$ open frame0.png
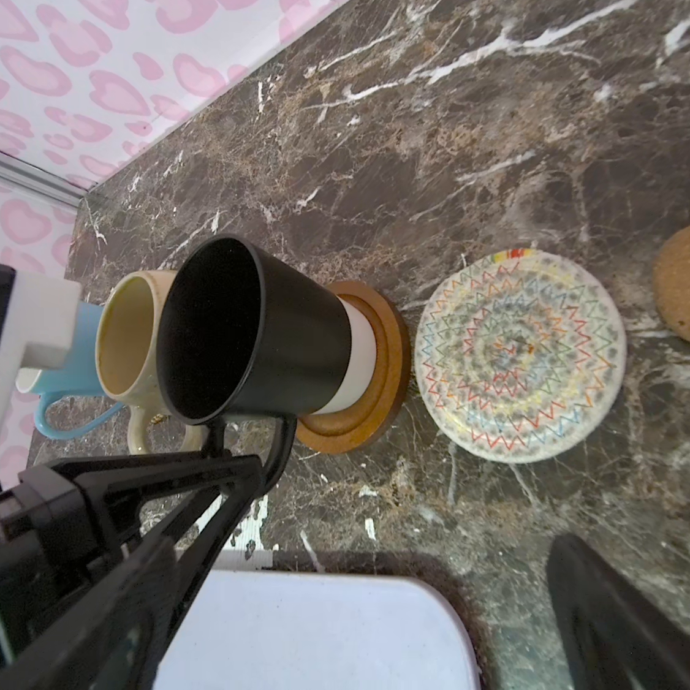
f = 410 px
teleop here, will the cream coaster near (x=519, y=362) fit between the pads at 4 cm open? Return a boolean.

False

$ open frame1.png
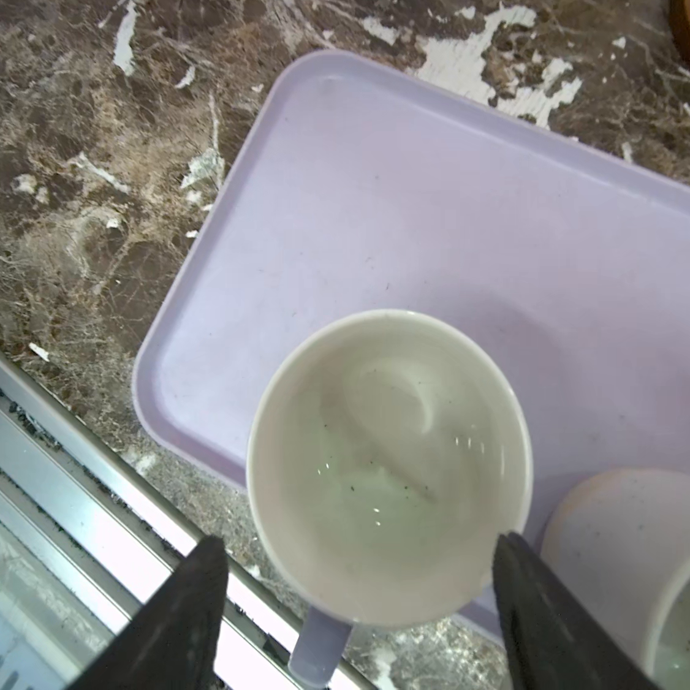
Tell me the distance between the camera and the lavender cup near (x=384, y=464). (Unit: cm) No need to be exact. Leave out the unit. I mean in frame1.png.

20

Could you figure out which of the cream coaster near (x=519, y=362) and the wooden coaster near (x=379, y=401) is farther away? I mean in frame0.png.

wooden coaster

